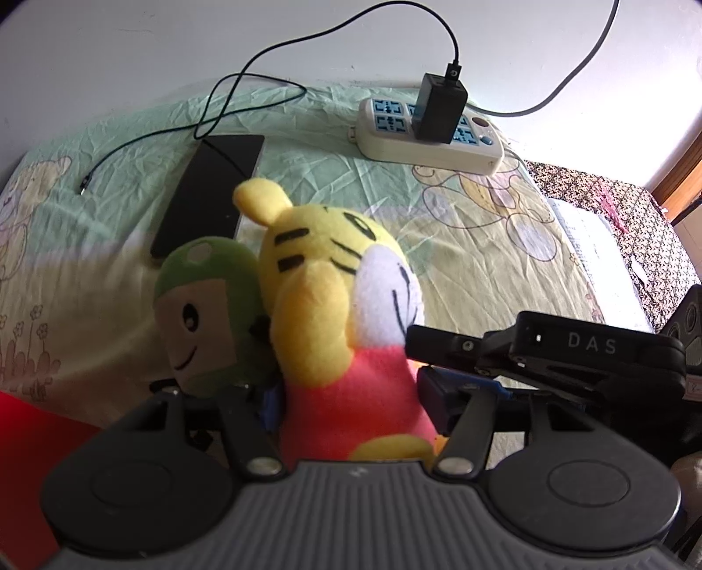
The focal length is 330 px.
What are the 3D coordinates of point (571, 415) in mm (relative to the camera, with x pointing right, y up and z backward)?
(60, -35, -74)

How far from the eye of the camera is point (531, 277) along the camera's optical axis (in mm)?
281

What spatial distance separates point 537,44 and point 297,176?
1.518 ft

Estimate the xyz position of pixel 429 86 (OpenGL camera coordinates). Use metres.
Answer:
(0.062, 0.189, -0.253)

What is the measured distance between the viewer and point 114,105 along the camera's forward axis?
12.16 inches

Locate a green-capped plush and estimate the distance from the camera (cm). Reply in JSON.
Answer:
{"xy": [206, 302], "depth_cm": 14.5}

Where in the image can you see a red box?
(26, 439)

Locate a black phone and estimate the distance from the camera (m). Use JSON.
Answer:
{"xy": [210, 193], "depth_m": 0.260}

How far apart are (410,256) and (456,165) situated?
5.44 inches

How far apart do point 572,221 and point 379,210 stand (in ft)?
1.432

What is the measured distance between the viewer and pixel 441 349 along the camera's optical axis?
0.487 feet

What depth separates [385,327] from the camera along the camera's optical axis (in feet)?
0.458

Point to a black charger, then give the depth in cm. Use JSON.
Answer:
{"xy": [439, 109], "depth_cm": 26.5}

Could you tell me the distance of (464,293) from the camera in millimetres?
260

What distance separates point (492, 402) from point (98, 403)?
0.788 ft

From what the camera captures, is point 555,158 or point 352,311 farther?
point 555,158

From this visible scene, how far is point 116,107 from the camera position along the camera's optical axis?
1.030ft

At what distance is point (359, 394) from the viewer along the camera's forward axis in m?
0.115

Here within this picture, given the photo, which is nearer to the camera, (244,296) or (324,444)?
(324,444)

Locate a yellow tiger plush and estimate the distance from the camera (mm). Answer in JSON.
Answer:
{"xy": [333, 280], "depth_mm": 113}

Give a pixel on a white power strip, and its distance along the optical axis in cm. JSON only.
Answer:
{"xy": [430, 145], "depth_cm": 30.4}

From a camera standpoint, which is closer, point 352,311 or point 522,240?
point 352,311

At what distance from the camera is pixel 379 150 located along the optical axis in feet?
1.021
